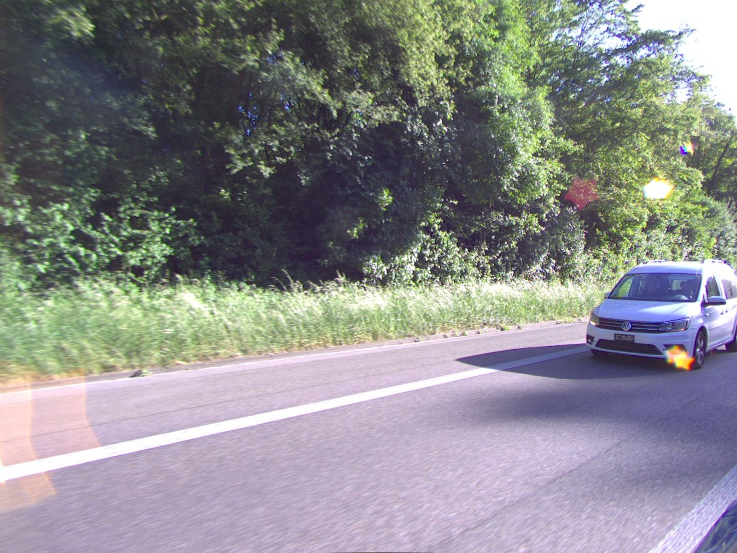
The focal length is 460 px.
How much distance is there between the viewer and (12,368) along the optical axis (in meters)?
6.08

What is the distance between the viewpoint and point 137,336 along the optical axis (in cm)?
731

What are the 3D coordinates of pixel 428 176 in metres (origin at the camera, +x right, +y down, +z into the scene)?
(1.86, -2.95, 13.93)

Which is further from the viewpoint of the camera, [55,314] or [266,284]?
[266,284]

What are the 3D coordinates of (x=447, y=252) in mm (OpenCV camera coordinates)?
(2832, -824, 16267)

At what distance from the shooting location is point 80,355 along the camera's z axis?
6703 millimetres

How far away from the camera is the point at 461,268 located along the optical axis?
1740 centimetres

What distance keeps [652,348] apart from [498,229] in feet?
40.9

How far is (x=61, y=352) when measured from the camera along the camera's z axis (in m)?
6.56

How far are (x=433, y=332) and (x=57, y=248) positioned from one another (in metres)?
8.31

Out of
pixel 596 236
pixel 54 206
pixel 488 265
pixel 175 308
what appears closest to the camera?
pixel 175 308

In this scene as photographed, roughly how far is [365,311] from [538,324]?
6.38 meters

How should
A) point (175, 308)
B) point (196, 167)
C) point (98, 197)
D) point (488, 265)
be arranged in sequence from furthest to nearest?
point (488, 265) > point (196, 167) > point (98, 197) > point (175, 308)

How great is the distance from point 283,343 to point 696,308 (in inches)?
280

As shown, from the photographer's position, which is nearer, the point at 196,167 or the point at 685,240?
the point at 196,167

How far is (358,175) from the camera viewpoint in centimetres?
1270

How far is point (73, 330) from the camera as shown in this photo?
6.91m

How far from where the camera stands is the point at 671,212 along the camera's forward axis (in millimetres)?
30688

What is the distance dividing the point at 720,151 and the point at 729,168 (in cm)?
192

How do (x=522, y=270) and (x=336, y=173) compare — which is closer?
(x=336, y=173)

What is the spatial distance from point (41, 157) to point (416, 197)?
8.99m

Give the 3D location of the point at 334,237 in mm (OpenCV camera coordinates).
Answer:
(-929, -1037, 12599)

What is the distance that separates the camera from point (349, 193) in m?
12.9
